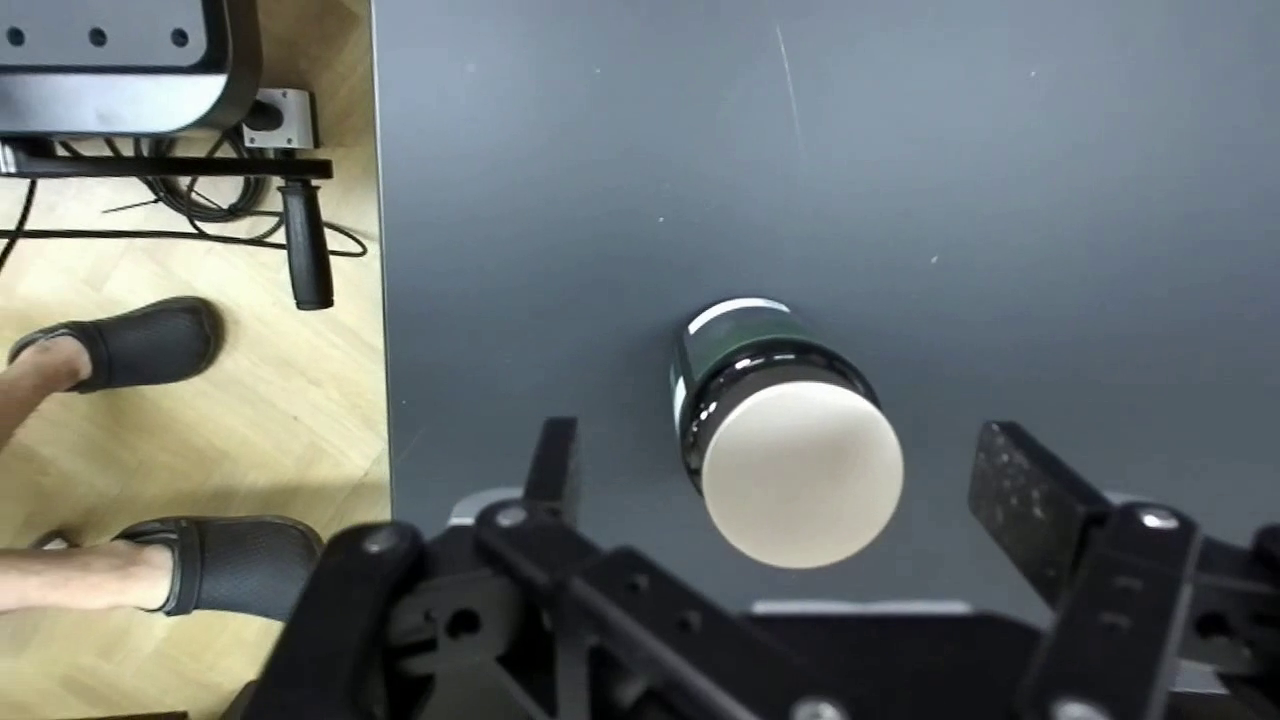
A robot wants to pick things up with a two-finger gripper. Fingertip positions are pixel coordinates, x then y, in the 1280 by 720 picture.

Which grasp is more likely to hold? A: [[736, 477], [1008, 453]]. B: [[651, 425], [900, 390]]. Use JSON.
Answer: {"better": "B", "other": "finger_hits_object"}

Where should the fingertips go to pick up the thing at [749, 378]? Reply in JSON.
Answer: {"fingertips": [[661, 496], [901, 372]]}

